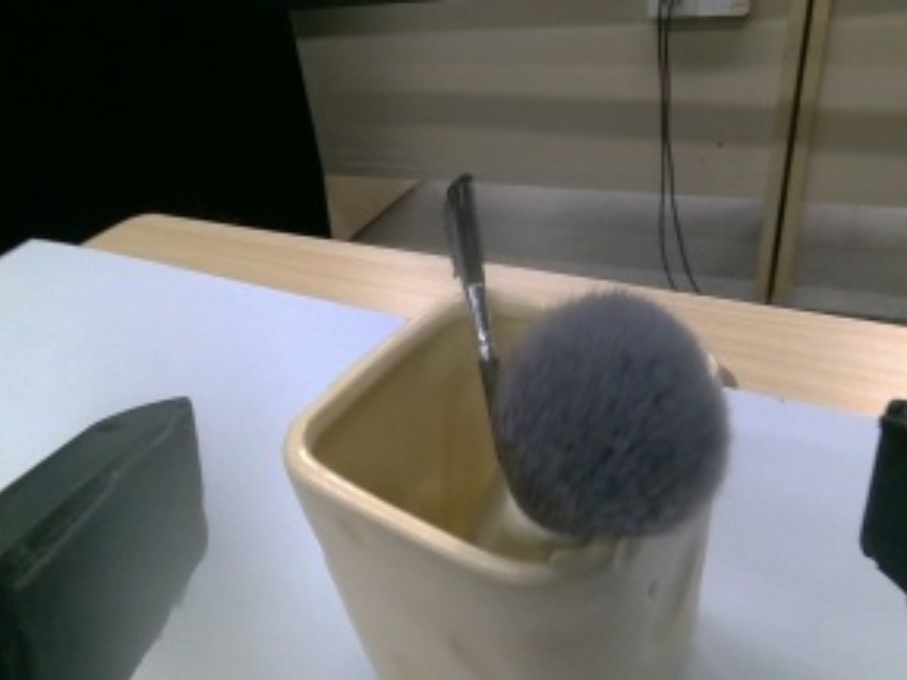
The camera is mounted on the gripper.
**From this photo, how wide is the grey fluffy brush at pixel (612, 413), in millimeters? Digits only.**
30

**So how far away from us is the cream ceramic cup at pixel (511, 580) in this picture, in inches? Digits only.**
4.7

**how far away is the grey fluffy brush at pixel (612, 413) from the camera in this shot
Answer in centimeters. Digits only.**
8.6

